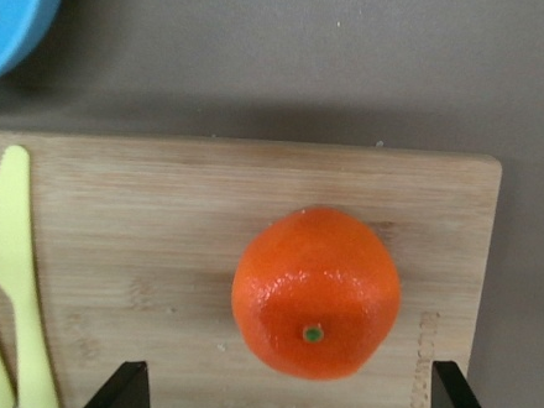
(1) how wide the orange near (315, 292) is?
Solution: 7.2 centimetres
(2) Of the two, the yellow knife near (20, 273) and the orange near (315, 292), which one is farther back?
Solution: the yellow knife
